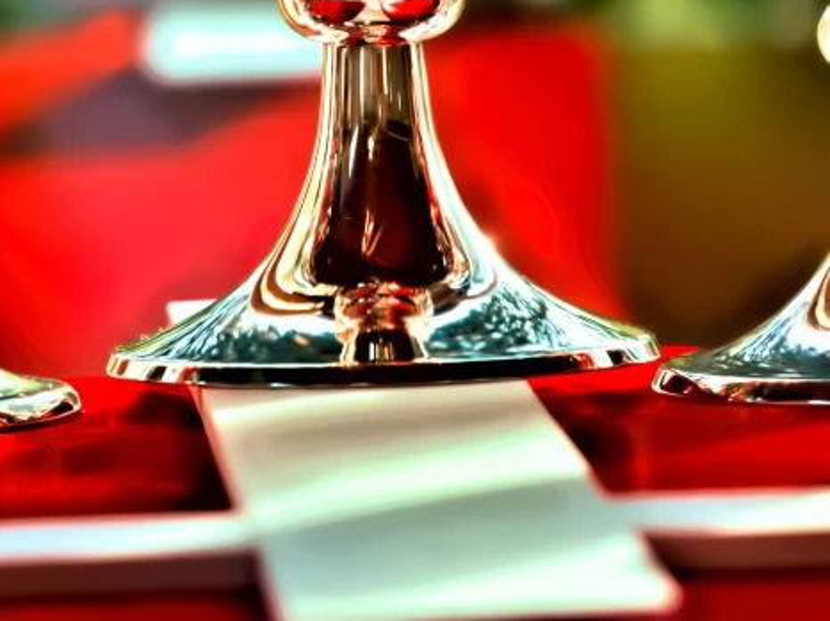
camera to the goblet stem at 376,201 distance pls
The goblet stem at 376,201 has a depth from the camera of 0.742 m.
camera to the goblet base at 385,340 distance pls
The picture puts the goblet base at 385,340 at a depth of 0.716 m.
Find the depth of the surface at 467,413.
Relative to the camera, the surface at 467,413 sits at a depth of 0.675 m.
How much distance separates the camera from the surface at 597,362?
From the viewpoint of this photo, the surface at 597,362 is 0.720 m away.
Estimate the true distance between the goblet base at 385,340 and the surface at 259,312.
The goblet base at 385,340 and the surface at 259,312 are 0.031 m apart.
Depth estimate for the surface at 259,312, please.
Relative to the camera, the surface at 259,312 sits at a depth of 0.732 m.
